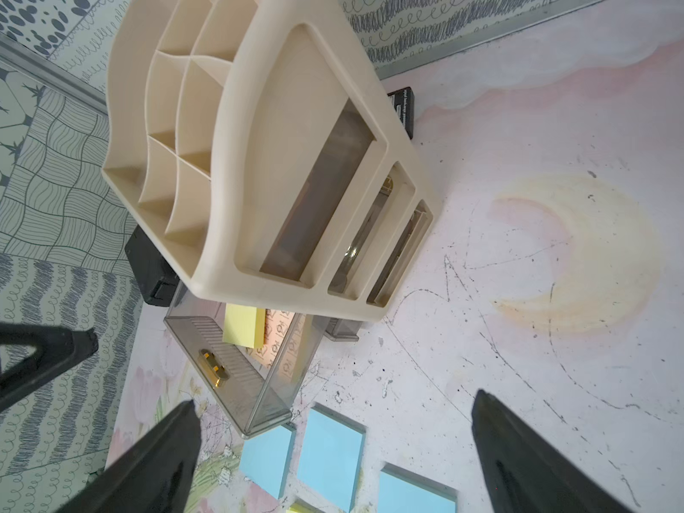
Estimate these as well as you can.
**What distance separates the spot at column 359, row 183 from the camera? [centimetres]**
I'd say 21.8 centimetres.

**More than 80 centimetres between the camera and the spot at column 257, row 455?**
no

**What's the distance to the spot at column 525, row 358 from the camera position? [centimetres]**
Its depth is about 28.3 centimetres.

